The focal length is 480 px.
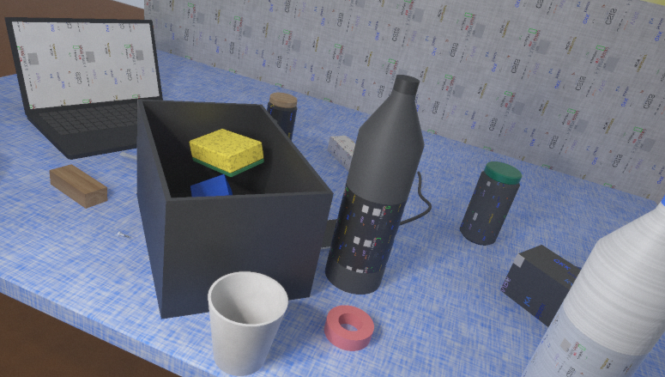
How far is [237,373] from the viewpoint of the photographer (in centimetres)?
53.6

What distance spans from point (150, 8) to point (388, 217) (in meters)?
1.260

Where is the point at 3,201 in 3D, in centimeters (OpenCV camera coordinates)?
(-50.0, 2.0, 72.9)

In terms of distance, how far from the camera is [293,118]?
1078 mm

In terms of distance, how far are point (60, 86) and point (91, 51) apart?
4.03 inches

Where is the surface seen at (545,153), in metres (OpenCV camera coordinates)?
(0.577, -0.095, 1.324)

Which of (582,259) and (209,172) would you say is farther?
(582,259)

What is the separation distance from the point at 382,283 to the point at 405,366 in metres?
0.157

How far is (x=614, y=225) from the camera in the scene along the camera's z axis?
1099mm

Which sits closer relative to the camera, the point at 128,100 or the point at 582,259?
the point at 582,259

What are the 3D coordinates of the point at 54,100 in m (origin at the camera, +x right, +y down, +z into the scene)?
(-0.580, -0.184, 1.004)

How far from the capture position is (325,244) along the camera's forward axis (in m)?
0.788

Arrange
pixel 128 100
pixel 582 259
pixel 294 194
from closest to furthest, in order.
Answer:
pixel 294 194, pixel 582 259, pixel 128 100

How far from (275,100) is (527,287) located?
623mm

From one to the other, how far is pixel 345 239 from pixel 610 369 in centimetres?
34.0

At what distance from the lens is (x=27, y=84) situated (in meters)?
0.963

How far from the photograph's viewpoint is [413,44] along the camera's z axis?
1.323m

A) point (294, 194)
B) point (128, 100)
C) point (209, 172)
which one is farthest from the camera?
point (128, 100)

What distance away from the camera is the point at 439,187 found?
108.8cm

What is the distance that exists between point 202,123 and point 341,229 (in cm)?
30.5

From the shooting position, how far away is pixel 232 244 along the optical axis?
0.577 m

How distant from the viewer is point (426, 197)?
3.375 ft
